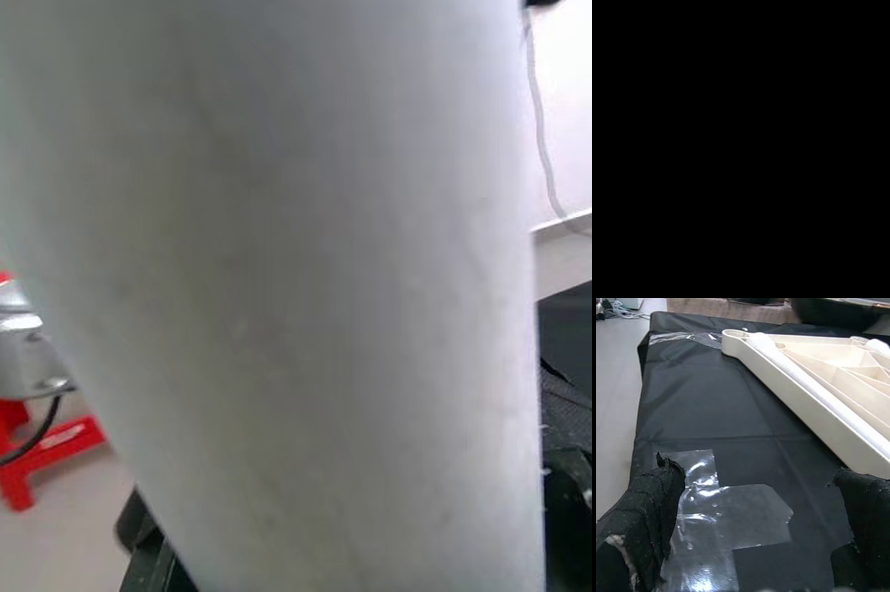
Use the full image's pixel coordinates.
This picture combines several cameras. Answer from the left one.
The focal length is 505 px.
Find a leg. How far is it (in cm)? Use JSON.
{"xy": [295, 282], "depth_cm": 4.6}
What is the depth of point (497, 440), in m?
0.058
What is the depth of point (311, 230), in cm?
4.5
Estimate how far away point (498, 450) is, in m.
0.059
